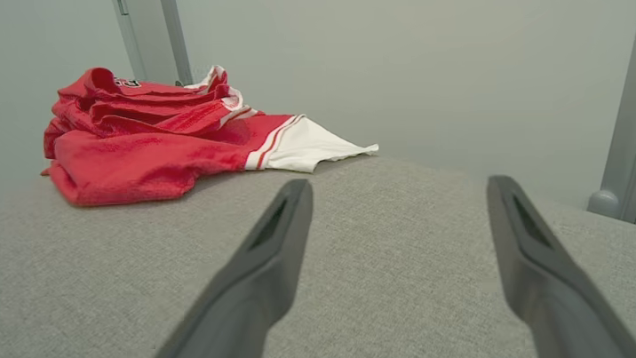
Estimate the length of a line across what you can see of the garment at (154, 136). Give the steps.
Real size ≈ 32.8 cm
Opposite edges: (43, 137), (335, 135)
Size in pixels = √((335 - 43)² + (137 - 135)²) = 292 px
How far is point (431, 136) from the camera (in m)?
0.759
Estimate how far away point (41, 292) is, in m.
0.282
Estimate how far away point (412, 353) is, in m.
0.229
